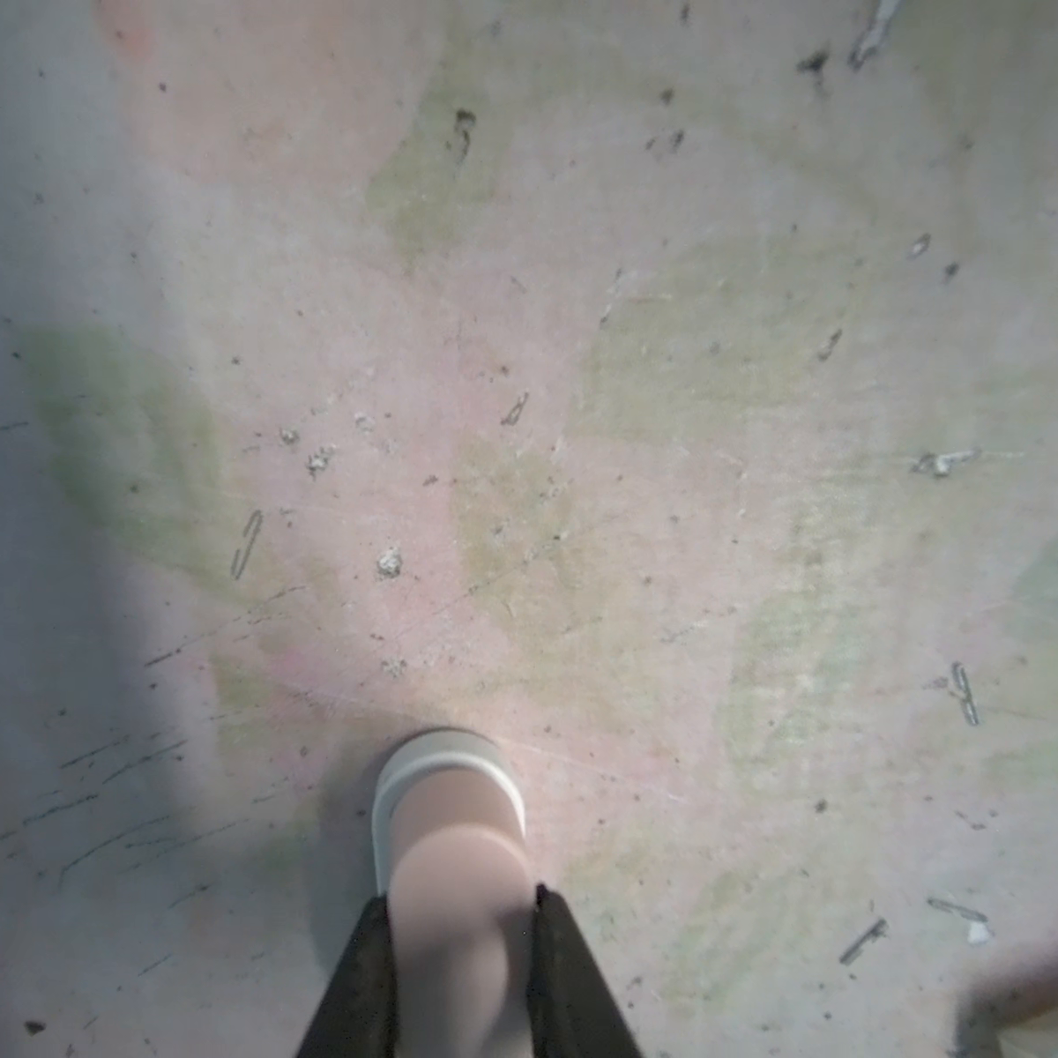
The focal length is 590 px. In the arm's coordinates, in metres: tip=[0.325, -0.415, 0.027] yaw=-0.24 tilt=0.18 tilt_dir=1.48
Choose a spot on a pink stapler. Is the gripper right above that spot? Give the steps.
Pink stapler: pixel (450, 804)
Going straight down, the gripper lands at: (457, 919)
Error right in the picture ≈ -0.001 m
Error up in the picture ≈ 0.018 m
Picture right, in the arm's axes = (cos(yaw), sin(yaw)) = (cos(-0.24), sin(-0.24)) = (0.971, -0.238)
Picture up, in the arm's axes = (-sin(yaw), cos(yaw)) = (0.238, 0.971)
Move = error right × picture right + error up × picture up = -0.001 × (0.971, -0.238) + 0.018 × (0.238, 0.971) = (0.003, 0.018) m
New position = tip + move = (0.325, -0.415) + (0.003, 0.018) = (0.328, -0.397) m
Length of the move = √(0.003² + 0.018²) = 0.018 m
Lined up (within 0.02 m)? 0.018 < 0.02, so yes
